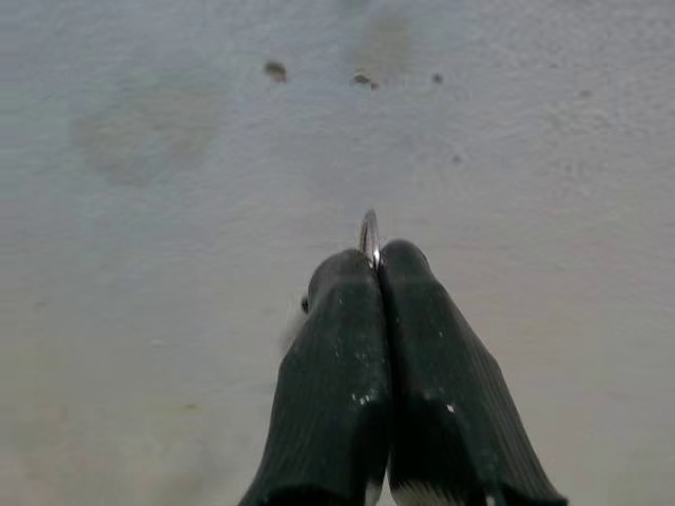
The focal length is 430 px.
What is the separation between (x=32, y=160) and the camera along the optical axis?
0.662ft

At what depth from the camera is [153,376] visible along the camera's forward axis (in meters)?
0.272

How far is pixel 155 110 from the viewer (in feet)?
0.606

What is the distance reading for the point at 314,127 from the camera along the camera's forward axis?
183mm

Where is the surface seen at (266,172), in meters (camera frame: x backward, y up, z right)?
(-0.195, 0.035, -0.033)

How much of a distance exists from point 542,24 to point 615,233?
100mm

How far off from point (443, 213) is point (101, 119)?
161mm

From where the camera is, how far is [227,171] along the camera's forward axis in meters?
0.197

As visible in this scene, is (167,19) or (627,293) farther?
(627,293)

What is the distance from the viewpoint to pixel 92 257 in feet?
0.745

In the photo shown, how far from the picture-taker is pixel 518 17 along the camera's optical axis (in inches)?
6.12

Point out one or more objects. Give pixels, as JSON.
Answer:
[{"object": "keys", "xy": [368, 233]}]

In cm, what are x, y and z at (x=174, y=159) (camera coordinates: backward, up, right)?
(-19.6, 4.1, -7.6)

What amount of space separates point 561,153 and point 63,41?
0.696 feet

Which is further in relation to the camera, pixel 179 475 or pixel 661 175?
pixel 179 475

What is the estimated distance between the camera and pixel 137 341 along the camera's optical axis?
0.256 metres

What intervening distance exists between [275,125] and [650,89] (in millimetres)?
149
